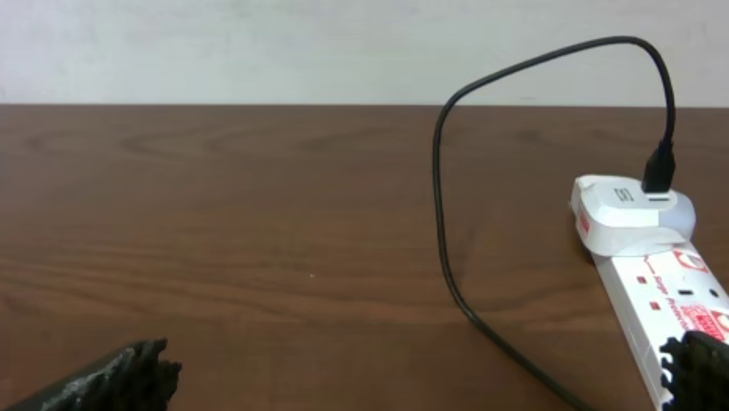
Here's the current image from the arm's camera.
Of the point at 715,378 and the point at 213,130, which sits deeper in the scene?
The point at 213,130
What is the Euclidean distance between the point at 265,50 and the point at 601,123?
~0.381 metres
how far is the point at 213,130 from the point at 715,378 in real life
~0.564 metres
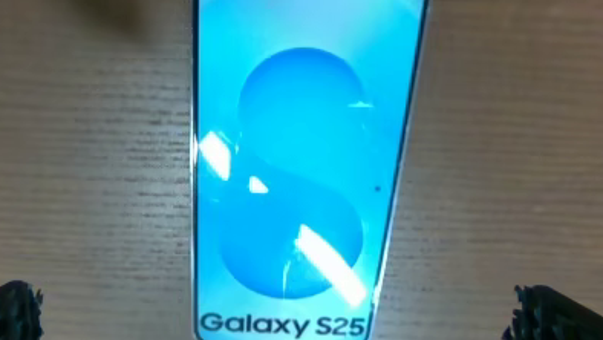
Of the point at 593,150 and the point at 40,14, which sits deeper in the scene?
The point at 593,150
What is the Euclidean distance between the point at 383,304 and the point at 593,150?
~0.097 metres
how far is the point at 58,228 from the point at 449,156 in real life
~0.142 metres
